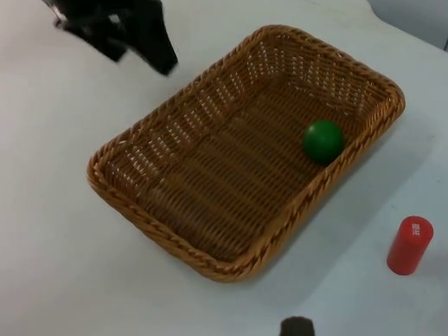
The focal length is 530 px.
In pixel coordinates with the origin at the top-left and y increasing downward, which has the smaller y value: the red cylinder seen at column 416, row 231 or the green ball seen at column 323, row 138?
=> The green ball.
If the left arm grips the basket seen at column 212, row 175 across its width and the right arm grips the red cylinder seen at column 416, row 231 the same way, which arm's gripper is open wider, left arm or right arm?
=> Left arm.
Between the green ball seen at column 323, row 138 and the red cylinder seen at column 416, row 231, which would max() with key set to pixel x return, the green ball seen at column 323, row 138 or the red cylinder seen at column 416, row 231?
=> The red cylinder.
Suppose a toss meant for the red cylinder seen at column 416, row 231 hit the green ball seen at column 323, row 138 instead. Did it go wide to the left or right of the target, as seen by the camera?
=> Left.
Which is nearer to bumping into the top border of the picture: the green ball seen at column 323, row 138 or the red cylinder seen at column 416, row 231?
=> The green ball.
